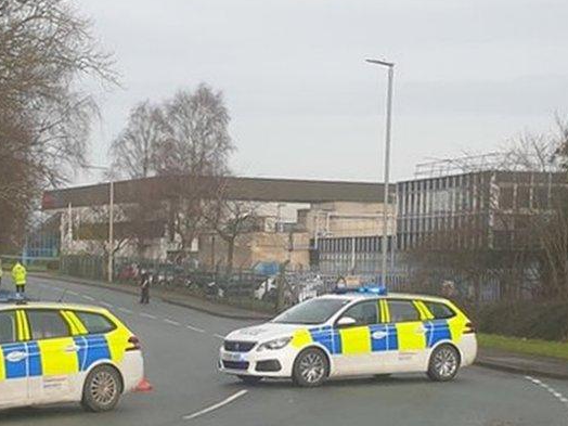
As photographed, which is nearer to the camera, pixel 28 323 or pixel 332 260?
pixel 28 323

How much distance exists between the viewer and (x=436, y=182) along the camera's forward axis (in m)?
56.8

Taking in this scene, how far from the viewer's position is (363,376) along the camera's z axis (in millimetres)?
22596

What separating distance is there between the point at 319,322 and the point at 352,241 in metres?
48.7

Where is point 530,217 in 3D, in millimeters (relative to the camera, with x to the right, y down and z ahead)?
(8205, 146, 43864)

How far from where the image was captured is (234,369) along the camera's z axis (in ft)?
67.8

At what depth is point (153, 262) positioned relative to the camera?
7797 centimetres

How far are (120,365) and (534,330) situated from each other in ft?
74.8

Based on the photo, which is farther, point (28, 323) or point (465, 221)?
point (465, 221)

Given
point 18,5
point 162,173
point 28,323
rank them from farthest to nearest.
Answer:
point 162,173 > point 18,5 > point 28,323

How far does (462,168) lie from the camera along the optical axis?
176 ft

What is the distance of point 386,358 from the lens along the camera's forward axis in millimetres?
21595

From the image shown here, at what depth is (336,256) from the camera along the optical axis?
211 ft

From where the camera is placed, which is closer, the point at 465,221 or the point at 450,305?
the point at 450,305

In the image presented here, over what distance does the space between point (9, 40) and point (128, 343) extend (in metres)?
6.79

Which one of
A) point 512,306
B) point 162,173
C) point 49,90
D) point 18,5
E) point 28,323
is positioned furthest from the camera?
point 162,173

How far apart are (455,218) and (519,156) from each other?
3.31 m

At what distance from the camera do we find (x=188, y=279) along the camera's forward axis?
69.4m

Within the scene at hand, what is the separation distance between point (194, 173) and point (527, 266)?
3755 cm

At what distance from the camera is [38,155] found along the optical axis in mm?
38358

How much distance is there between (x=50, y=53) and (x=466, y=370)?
1022cm

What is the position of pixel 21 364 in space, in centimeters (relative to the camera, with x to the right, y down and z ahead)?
(-319, 184, 1572)

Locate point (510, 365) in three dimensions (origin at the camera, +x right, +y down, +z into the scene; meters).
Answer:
(4.59, 3.11, 26.72)
